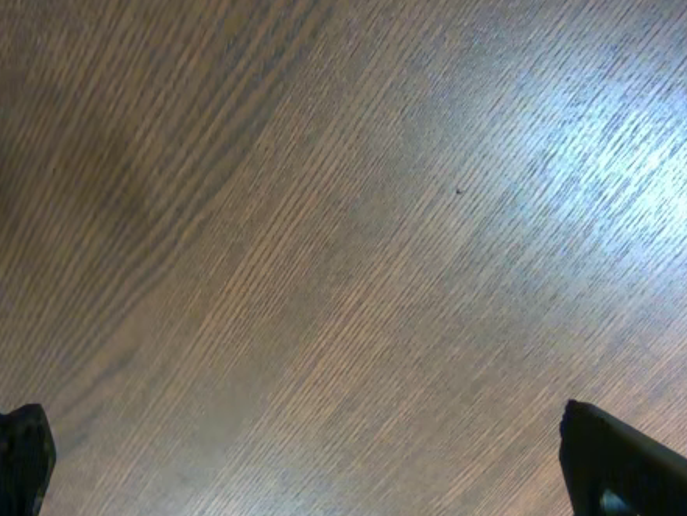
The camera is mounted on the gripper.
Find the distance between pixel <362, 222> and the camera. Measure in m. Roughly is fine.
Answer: around 0.22 meters
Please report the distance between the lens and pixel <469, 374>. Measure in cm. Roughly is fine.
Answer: around 25 centimeters
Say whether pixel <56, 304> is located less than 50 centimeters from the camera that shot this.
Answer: yes
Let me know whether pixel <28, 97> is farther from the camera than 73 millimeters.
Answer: yes
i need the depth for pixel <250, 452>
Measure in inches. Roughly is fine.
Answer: around 10 inches
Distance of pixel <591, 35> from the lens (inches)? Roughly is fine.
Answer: around 8 inches
